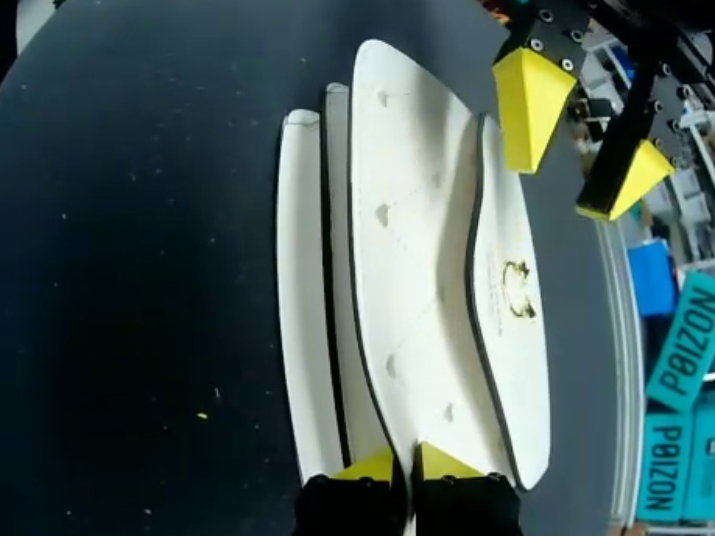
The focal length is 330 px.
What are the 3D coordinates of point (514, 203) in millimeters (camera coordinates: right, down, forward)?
(79, -36, 155)

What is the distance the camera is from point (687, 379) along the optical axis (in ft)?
1.487

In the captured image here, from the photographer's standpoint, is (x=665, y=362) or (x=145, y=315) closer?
(x=145, y=315)

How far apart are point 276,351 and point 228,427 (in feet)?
0.120

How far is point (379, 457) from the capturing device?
0.284ft

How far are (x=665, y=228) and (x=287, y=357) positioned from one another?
2.747 m

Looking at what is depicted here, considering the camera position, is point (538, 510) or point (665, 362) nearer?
point (538, 510)

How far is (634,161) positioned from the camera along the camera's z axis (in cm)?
8.1

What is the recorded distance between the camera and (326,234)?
0.484 ft

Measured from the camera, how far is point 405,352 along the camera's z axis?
0.103 m

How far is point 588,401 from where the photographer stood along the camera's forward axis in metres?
0.290

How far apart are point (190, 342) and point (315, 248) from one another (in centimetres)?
6.6

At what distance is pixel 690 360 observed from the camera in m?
0.455

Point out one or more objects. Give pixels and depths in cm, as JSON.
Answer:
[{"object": "bag", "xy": [416, 243], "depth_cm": 11.5}]

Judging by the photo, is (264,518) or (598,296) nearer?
(264,518)

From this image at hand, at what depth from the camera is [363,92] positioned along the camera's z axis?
111 millimetres

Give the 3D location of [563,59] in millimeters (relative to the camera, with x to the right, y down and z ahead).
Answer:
(57, -67, 71)
